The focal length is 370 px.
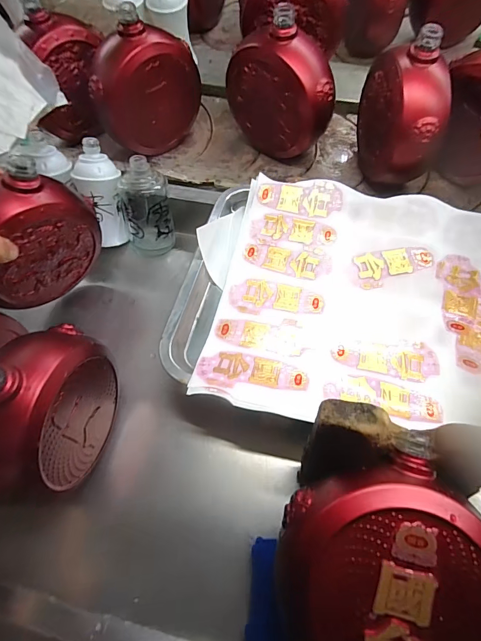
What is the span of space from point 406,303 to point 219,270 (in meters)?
0.195

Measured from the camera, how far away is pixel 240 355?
1.115 ft

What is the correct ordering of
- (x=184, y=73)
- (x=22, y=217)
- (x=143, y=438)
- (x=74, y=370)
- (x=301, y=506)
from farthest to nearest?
(x=184, y=73)
(x=143, y=438)
(x=22, y=217)
(x=74, y=370)
(x=301, y=506)

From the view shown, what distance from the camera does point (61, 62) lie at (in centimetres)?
46.5

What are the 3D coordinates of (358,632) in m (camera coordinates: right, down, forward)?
(0.066, 0.173, 0.201)

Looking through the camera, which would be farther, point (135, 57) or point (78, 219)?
point (135, 57)

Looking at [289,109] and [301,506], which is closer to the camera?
[301,506]

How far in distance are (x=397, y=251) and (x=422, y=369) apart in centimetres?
13.9

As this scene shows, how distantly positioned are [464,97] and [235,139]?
0.290m

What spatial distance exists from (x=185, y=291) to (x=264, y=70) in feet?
0.888

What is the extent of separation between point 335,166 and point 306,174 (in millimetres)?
42

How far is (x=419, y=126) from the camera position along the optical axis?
377mm

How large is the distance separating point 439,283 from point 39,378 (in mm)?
374

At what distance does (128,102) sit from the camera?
0.456 metres

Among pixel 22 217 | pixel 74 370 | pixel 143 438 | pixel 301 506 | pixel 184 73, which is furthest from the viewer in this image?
pixel 184 73

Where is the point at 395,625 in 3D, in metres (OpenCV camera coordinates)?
(0.086, 0.169, 0.200)

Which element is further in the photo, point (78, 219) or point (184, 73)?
point (184, 73)

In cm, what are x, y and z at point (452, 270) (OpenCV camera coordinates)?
(22.3, -5.3, 38.5)

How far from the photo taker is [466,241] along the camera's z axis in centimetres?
39.9

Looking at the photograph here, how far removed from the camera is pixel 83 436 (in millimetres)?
318

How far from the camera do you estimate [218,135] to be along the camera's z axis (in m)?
0.549

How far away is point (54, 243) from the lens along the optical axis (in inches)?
14.64

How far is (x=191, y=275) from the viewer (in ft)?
1.237
